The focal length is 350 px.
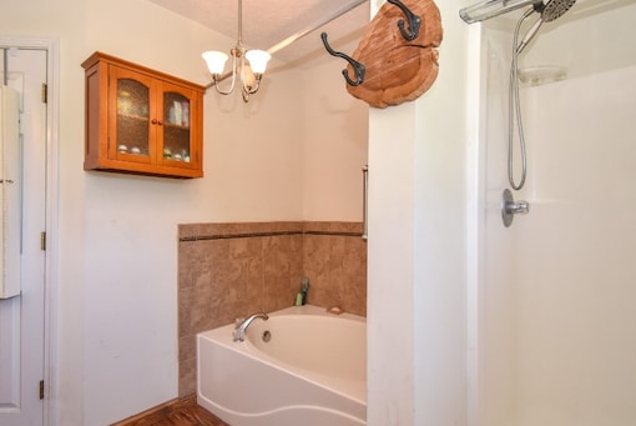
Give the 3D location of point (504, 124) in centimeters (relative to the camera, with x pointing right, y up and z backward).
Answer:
(75, 36, -143)

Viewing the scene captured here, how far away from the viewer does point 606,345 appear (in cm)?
164

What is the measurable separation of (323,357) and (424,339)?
1564 mm

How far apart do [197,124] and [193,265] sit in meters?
0.85

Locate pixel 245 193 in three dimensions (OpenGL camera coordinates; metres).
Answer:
(-0.52, 0.14, -2.44)

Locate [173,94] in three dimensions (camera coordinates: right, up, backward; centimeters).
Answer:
(-78, 64, -186)

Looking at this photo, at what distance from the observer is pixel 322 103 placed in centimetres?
271

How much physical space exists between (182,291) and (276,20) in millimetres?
1736

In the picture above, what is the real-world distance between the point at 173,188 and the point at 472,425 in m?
1.83

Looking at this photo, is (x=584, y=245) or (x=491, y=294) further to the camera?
(x=584, y=245)

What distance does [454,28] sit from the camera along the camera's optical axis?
1.04 meters

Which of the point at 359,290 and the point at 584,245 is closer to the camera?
the point at 584,245

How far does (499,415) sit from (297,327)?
4.42ft

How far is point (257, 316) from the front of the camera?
212 cm

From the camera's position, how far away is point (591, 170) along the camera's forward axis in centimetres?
166

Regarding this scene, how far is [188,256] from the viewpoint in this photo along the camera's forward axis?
2099mm

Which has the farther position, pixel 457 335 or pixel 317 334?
pixel 317 334

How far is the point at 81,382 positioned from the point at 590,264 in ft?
8.30

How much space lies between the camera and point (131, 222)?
1850mm

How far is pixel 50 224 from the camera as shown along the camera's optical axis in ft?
5.44

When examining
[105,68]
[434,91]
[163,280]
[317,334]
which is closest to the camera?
[434,91]

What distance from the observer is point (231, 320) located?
231 cm

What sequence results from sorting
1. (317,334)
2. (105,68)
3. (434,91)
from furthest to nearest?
(317,334) > (105,68) > (434,91)
